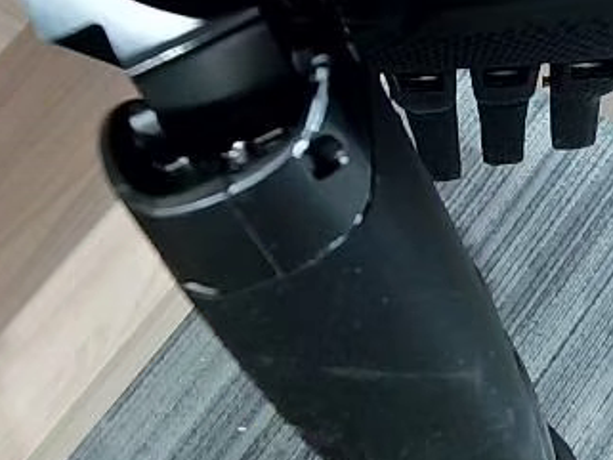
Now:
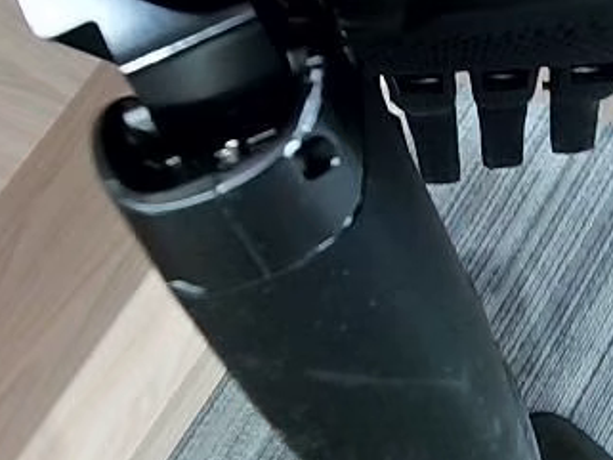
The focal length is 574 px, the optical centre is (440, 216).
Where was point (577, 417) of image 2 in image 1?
hidden
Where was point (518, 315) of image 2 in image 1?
hidden
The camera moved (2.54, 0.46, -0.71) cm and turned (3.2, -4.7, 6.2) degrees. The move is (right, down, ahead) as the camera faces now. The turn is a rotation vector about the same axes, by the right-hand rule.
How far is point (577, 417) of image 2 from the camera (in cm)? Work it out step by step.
In image 1: hidden, so can't triangulate
Depth by eye ≈ 53.8 cm
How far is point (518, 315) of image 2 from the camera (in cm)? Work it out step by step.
In image 1: hidden, so can't triangulate
Depth by eye ≈ 57.5 cm
